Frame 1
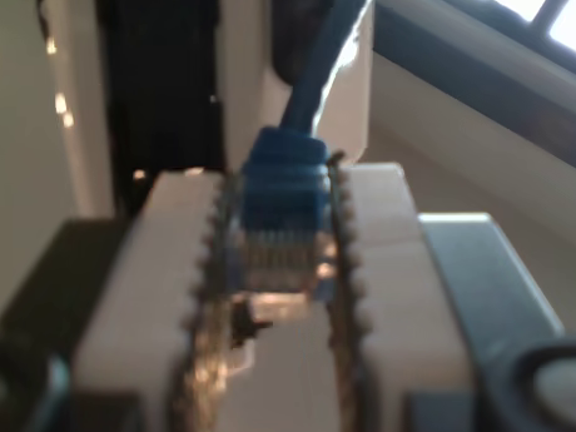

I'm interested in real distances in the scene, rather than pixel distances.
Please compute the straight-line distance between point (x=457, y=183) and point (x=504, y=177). Around 16 centimetres
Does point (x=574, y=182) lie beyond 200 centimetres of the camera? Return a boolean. True
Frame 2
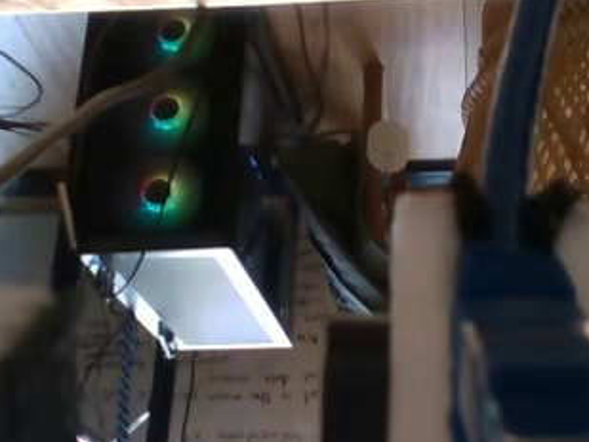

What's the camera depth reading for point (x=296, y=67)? Around 210 centimetres
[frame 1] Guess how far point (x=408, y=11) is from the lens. Around 249 centimetres
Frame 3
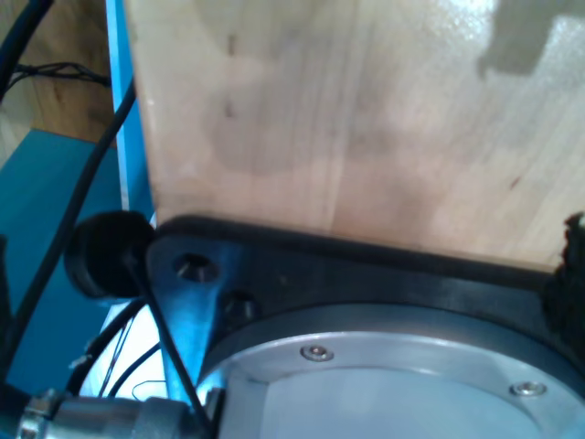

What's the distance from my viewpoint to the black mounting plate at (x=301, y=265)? Around 14 centimetres
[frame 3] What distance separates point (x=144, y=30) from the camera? Around 11 centimetres
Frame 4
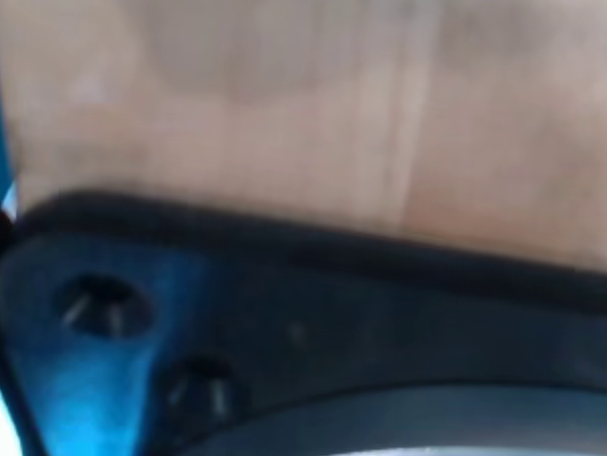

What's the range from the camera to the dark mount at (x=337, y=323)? Around 14 centimetres
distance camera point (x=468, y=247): Around 14 centimetres
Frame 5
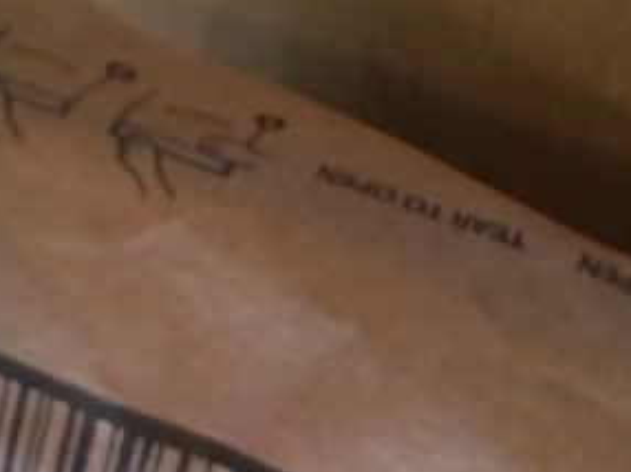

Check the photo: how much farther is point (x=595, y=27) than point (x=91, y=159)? Around 7 centimetres
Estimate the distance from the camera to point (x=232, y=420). Around 17 centimetres
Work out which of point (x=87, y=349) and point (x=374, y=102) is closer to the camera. Point (x=87, y=349)
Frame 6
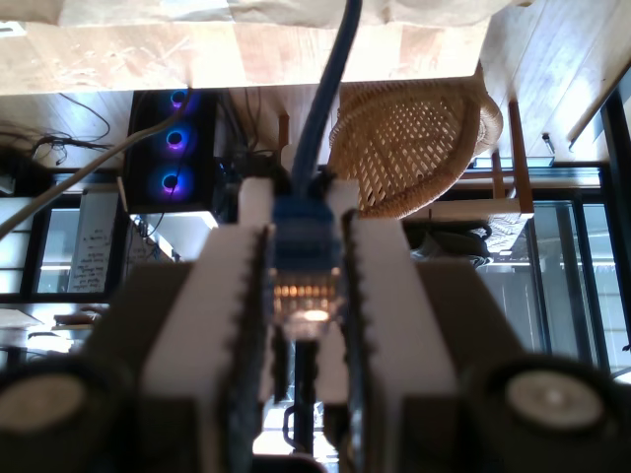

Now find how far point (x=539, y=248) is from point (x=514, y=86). Around 107 centimetres
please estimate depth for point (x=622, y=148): Around 203 centimetres
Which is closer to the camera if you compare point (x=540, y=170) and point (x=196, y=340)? Point (x=196, y=340)
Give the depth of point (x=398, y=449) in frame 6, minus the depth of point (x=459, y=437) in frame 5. -10 centimetres
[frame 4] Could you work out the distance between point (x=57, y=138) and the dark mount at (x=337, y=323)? Around 4 centimetres
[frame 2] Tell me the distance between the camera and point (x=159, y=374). Around 219 centimetres
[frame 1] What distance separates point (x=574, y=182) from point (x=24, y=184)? Around 186 centimetres
